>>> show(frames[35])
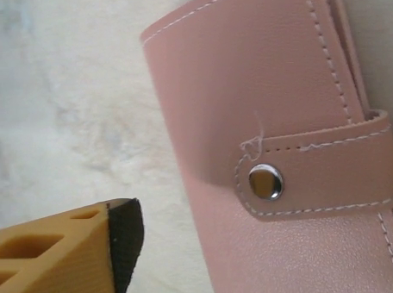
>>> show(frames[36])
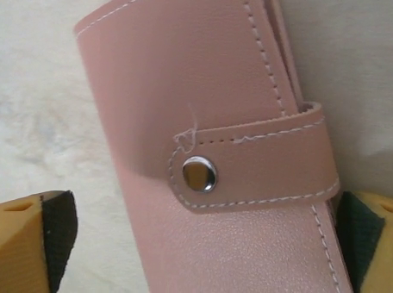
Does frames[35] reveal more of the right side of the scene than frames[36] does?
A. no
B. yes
A.
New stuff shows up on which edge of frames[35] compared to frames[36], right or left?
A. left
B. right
A.
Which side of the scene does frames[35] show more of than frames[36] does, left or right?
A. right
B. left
B.
